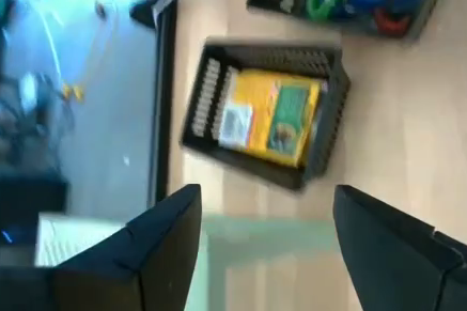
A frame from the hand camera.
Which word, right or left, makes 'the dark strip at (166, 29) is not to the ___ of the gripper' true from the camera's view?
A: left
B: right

B

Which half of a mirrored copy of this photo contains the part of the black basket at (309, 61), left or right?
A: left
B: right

A

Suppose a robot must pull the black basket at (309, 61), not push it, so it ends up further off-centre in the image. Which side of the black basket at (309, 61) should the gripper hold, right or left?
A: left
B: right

B

